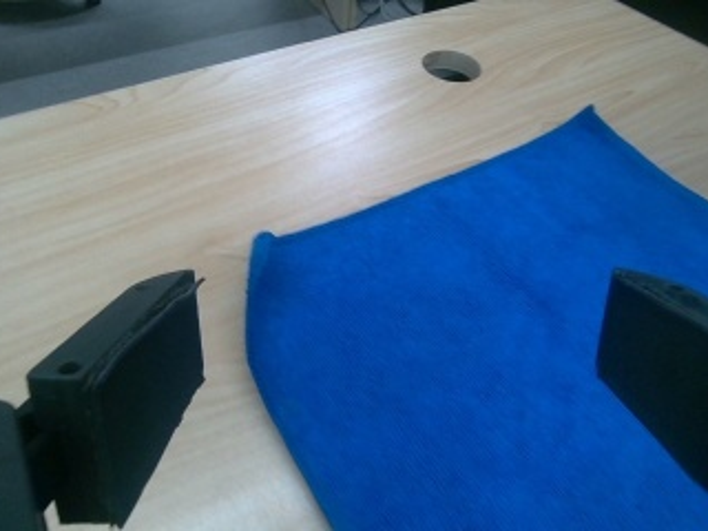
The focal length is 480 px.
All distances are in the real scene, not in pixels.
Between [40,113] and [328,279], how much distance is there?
23.6 centimetres

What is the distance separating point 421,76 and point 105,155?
24.1 centimetres

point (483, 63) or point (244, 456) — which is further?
point (483, 63)

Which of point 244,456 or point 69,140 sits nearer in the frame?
point 244,456

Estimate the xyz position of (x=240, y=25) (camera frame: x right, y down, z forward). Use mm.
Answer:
(-375, -789, 1566)

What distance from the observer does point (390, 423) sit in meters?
0.207

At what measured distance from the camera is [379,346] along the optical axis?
0.229 metres

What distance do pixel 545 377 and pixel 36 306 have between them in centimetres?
24.6

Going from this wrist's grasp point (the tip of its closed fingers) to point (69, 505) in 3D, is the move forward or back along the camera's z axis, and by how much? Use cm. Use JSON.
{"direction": "back", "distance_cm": 4.8}

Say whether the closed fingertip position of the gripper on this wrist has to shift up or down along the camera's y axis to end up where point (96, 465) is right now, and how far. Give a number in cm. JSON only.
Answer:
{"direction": "down", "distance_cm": 1.9}

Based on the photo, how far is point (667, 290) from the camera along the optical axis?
0.083m

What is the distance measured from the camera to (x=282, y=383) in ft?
0.697

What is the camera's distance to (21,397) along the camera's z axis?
202 millimetres

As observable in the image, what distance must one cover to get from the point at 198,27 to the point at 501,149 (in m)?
1.510

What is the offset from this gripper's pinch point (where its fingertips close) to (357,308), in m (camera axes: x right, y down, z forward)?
(-0.007, 0.014, 0.127)

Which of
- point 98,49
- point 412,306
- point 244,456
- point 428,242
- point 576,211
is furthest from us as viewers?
point 98,49

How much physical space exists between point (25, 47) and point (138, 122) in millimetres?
1448

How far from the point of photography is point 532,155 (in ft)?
1.083

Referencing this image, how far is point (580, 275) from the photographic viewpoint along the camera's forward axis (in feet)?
0.874

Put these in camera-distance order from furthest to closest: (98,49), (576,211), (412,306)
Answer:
(98,49) → (576,211) → (412,306)

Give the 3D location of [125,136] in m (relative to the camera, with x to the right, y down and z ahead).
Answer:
(-0.150, -0.085, 0.312)

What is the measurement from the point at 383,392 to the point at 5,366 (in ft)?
0.554

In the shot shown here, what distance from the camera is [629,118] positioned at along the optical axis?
37.1 centimetres

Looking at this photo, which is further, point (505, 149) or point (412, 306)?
point (505, 149)

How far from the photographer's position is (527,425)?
21.1cm

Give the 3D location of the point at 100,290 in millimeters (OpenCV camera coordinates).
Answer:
(-127, 13, 238)

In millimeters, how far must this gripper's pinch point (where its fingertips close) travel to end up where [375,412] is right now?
111
